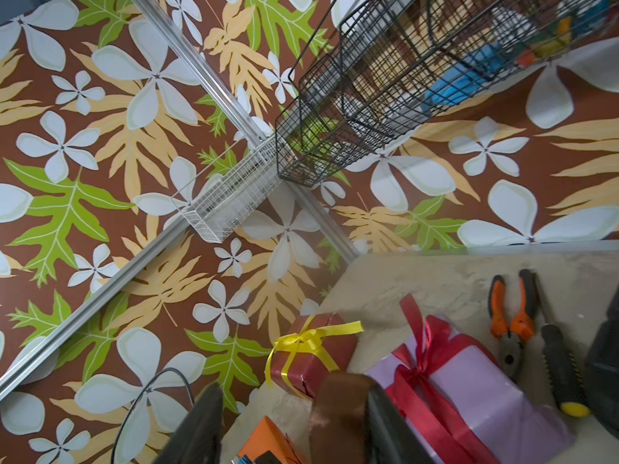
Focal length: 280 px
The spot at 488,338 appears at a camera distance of 40 centimetres.
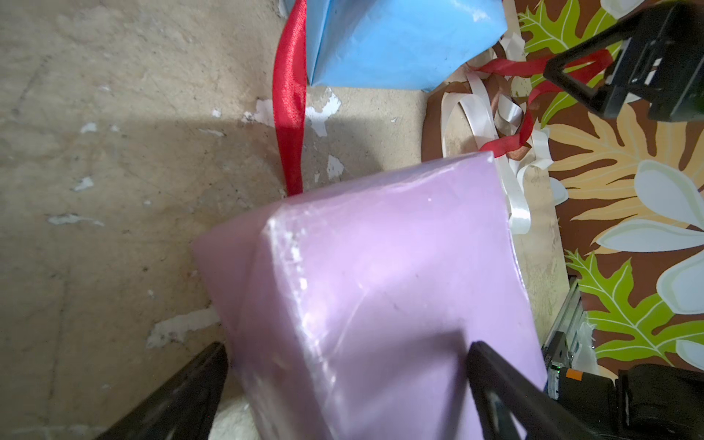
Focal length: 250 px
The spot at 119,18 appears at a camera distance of 10 centimetres.
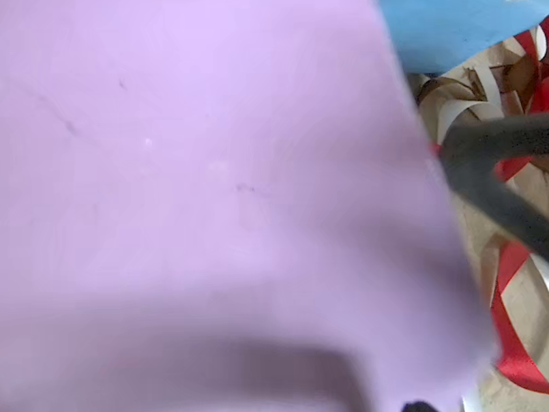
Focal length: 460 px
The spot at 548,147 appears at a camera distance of 14 centimetres.
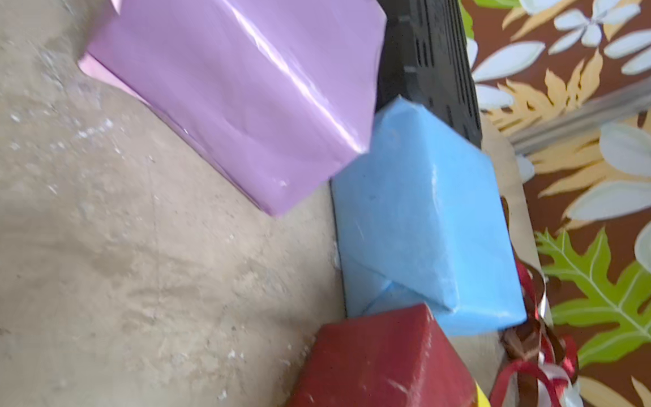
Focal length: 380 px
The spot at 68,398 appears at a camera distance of 13 centimetres.
